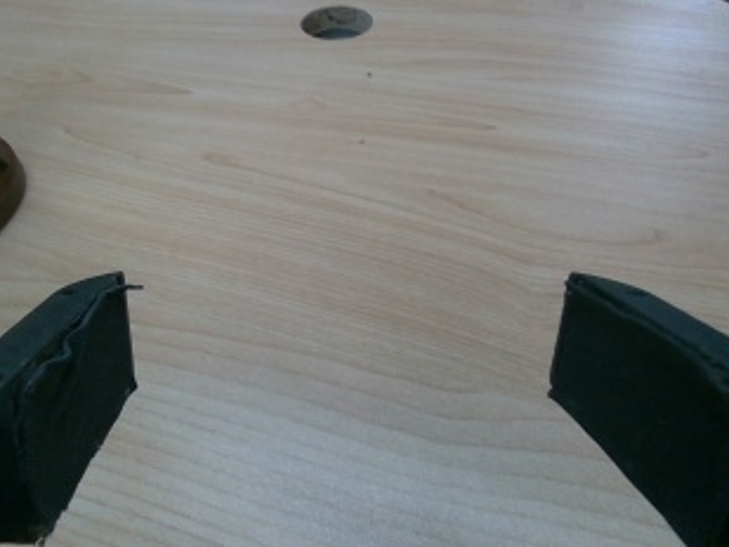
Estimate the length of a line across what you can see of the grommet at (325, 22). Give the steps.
Physical size ~ 4.9 cm
Endpoints: (300, 22), (371, 22)
Size in pixels = 371 - 300 = 71 px
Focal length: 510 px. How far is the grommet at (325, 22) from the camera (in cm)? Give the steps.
Depth = focal length * physical size / size in pixels = 510 * 4.9 / 71 = 35.2 cm
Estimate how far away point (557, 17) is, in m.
0.339
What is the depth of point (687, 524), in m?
0.068
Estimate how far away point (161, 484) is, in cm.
16.3
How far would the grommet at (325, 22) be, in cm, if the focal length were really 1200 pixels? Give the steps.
Depth = focal length * physical size / size in pixels = 1200 * 4.9 / 71 = 82.8 cm
